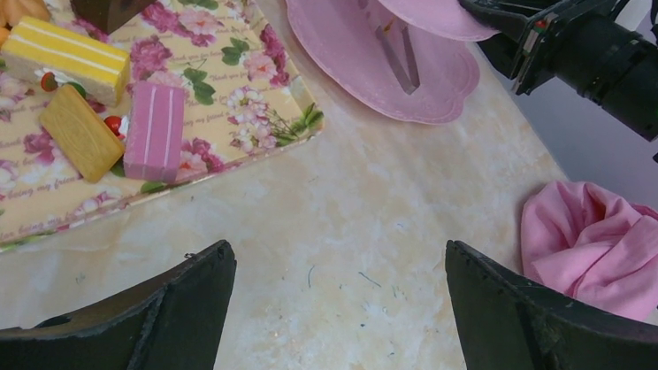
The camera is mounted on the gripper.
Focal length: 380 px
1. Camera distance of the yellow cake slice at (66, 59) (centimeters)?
Roughly 24.5 cm
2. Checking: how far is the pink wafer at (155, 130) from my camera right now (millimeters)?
Roughly 257 mm
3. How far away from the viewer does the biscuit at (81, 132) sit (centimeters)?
Roughly 23.9 cm
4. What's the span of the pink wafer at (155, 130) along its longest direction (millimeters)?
Roughly 69 mm
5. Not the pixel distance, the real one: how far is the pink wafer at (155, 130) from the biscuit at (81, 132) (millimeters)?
Roughly 43 mm
